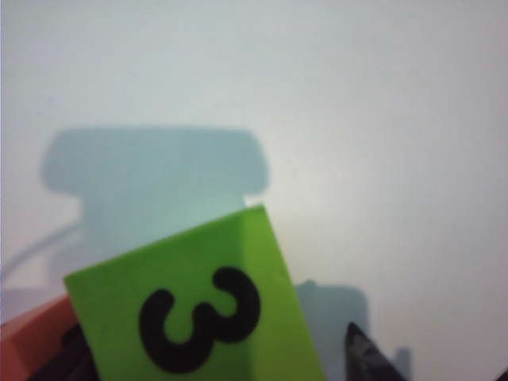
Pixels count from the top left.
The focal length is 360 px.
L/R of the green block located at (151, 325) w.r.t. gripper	Left.
